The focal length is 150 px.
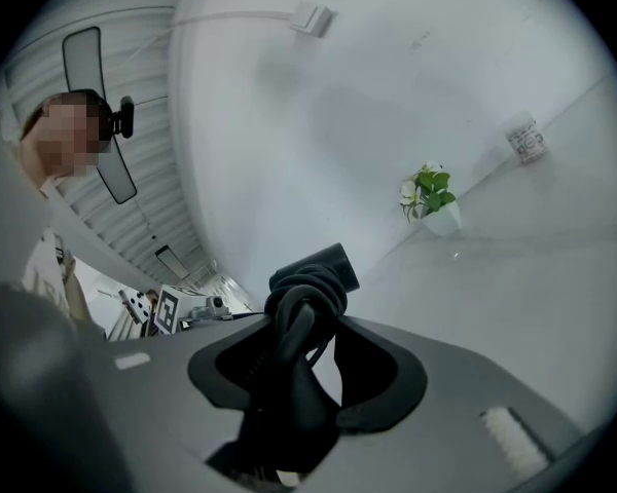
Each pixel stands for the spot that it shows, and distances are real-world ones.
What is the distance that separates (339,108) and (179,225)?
8.204 feet

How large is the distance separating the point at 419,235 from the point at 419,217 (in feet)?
0.338

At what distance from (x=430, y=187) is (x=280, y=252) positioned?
848 mm

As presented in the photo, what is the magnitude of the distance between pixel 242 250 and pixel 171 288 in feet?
4.090

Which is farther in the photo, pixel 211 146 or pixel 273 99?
pixel 211 146

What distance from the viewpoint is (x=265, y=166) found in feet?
1.930

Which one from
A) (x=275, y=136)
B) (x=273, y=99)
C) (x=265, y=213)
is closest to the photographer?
(x=273, y=99)

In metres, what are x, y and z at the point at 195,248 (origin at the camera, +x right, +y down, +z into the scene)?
(-2.137, 0.050, 2.574)

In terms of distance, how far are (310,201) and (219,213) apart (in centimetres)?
95.9

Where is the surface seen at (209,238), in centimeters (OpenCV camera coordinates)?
(-137.1, -9.5, 193.1)

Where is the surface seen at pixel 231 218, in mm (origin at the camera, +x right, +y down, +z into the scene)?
(-574, -208, 1079)

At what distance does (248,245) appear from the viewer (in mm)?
1210

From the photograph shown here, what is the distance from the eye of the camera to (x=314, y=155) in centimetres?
45.0

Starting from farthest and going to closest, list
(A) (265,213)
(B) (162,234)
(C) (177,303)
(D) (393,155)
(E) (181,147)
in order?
(B) (162,234) > (E) (181,147) > (A) (265,213) > (D) (393,155) > (C) (177,303)

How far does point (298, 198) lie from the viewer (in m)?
0.605

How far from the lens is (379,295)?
0.342 meters

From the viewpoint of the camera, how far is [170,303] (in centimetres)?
16.9

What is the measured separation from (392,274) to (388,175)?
26.4cm

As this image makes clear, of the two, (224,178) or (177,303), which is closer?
(177,303)

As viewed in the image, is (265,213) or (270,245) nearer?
(265,213)

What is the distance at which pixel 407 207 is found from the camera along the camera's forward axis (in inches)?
11.85

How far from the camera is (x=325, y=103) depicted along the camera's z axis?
32.4 centimetres

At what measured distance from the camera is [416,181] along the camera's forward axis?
0.793 ft
